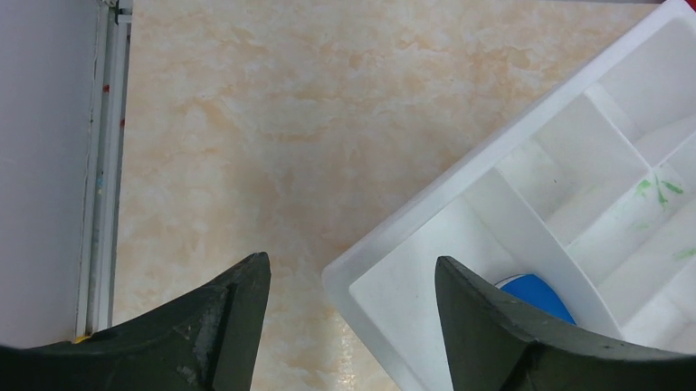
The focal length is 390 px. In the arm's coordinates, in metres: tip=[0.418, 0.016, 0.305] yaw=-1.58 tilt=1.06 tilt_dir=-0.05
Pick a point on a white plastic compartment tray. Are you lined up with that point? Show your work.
White plastic compartment tray: at (581, 202)
Where the gripper would land, going straight down: (346, 269)
Gap right in the image ≈ 0.136 m
Gap up in the image ≈ 0.040 m
Image right, in the arm's axes = (cos(yaw), sin(yaw)) = (cos(-1.58), sin(-1.58)) = (-0.009, -1.000)
Image up, in the arm's axes = (-sin(yaw), cos(yaw)) = (1.000, -0.009)
Move = gap right * image right + gap up * image up = 0.136 * (-0.009, -1.000) + 0.040 * (1.000, -0.009) = (0.039, -0.136) m
New position = tip + move = (0.418, 0.016) + (0.039, -0.136) = (0.457, -0.120) m
Length of the move = sqrt(0.039^2 + (-0.136)^2) = 0.141 m
Lined up (within 0.02 m)? 0.141 >= 0.02, so no
